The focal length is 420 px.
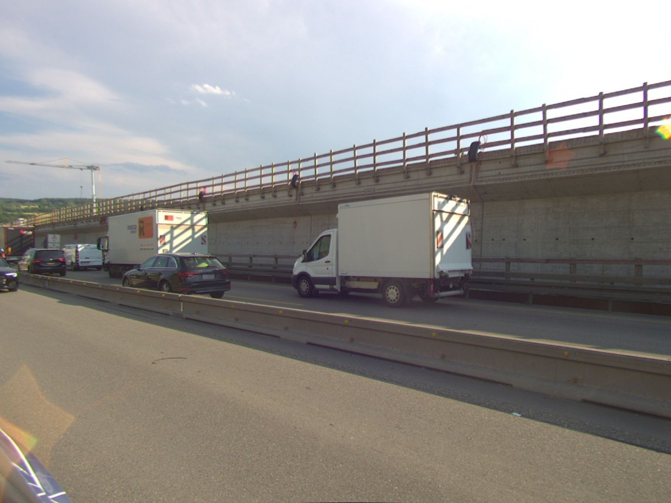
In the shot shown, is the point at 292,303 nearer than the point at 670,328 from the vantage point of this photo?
No

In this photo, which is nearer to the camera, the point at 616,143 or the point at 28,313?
the point at 28,313

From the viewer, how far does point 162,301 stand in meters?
10.3

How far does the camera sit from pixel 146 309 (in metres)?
10.8

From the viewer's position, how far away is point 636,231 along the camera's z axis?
41.6 ft

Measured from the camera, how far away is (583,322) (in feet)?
27.7

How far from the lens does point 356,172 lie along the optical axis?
1926cm

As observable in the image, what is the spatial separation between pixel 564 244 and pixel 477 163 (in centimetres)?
412

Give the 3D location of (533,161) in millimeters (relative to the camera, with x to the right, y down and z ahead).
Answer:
(6691, -2948, 13831)

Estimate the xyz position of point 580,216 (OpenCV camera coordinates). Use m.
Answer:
(8.28, -1.15, 13.76)

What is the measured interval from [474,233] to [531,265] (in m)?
5.25

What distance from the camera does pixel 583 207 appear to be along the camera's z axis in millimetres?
13703

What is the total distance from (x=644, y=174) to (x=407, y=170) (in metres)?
8.24

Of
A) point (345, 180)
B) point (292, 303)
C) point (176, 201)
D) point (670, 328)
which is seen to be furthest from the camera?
point (176, 201)

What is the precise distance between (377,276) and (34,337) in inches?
294

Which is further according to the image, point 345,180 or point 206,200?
point 206,200

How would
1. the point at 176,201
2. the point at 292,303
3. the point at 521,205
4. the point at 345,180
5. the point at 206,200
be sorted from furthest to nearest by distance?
the point at 176,201 → the point at 206,200 → the point at 345,180 → the point at 521,205 → the point at 292,303

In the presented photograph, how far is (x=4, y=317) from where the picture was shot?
1036 centimetres

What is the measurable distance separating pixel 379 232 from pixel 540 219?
7093 mm

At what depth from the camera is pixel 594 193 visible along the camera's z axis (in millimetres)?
13396

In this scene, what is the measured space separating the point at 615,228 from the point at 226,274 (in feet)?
40.1

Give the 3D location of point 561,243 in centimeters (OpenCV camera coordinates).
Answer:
(786, -28, 1421)

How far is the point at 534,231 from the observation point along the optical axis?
48.6ft
